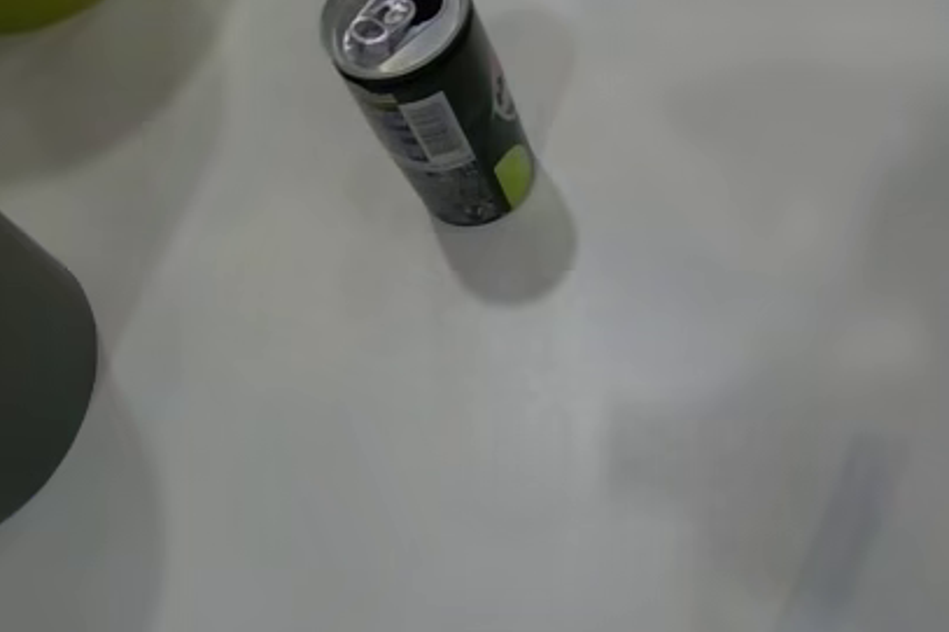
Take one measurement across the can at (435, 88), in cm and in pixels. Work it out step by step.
Actual size ≈ 5.1 cm
Endpoints: (368, 122), (496, 58)
Size in the image = √((496 - 368)² + (122 - 58)²) = 143 px
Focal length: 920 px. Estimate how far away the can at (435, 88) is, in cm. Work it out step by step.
Distance from the camera = focal length × actual size / size in the image = 920 × 5.1 / 143 = 32.8 cm
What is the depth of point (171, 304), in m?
0.42
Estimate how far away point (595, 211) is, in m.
0.39
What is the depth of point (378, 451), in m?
0.37
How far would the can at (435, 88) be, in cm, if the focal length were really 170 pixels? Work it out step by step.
Distance from the camera = focal length × actual size / size in the image = 170 × 5.1 / 143 = 6.1 cm
